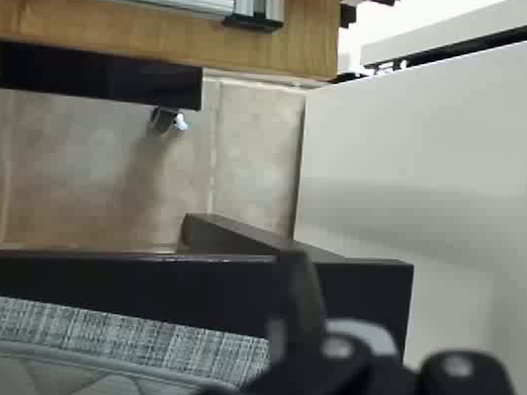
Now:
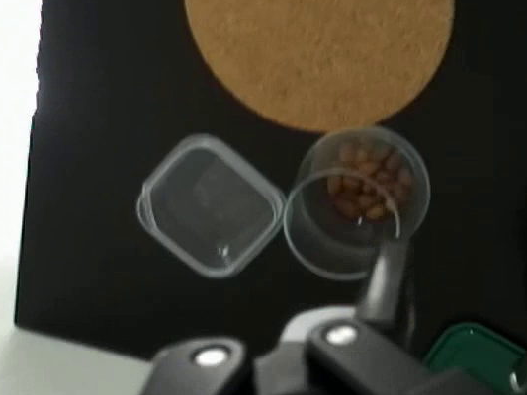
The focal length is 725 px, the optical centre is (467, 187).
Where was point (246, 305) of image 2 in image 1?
out of view
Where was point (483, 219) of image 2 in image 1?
out of view
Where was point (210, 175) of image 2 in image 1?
out of view
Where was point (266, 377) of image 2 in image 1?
on the gripper
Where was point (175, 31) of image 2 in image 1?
out of view
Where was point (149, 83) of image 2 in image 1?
out of view
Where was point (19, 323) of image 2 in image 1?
out of view
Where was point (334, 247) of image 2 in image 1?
out of view
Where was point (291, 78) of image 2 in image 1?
out of view
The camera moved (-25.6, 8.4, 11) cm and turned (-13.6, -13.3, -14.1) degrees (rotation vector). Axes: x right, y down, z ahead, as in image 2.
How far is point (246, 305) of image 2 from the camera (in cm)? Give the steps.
Match in image 1: out of view, so can't triangulate
Depth by eye ~ 57.4 cm
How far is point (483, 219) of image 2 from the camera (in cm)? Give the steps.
Match in image 1: out of view, so can't triangulate
Depth by eye ~ 53.8 cm
